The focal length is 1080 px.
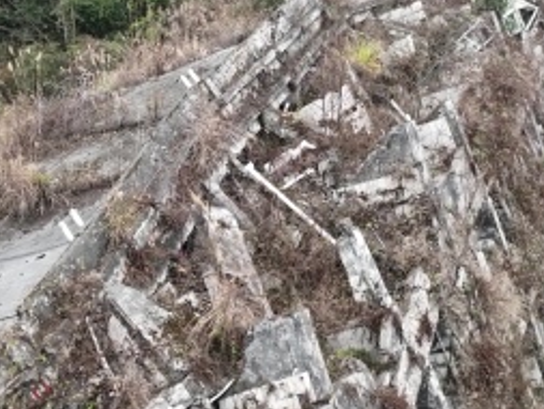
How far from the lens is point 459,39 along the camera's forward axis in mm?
21845

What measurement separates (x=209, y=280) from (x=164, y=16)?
16098 millimetres

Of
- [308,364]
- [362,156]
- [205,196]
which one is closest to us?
[308,364]

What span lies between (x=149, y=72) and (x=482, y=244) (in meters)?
7.73

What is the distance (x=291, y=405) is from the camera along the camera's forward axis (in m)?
10.5

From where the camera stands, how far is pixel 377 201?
1463 cm

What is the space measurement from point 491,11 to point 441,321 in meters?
12.1

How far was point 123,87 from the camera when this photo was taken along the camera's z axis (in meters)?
19.9

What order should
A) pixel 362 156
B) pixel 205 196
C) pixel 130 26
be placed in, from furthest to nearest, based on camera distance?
pixel 130 26
pixel 362 156
pixel 205 196

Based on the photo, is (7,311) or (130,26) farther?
(130,26)

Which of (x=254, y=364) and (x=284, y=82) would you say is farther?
(x=284, y=82)

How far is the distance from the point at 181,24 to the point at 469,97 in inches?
338

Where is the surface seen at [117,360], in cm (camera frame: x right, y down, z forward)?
(-153, 154, 1061)

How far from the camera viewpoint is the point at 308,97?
56.9 feet

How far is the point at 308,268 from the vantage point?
12790 mm

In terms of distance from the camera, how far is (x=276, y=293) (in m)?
12.4

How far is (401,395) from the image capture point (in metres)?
11.8

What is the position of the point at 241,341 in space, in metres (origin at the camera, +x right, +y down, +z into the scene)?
(-0.31, 1.41, 11.12)

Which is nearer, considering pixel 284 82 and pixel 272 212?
pixel 272 212

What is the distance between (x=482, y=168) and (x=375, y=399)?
697 cm

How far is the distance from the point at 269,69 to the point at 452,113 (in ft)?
9.58

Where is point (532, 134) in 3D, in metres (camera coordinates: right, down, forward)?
(4.92, -1.32, 20.47)

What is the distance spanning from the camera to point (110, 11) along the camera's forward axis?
3059 cm
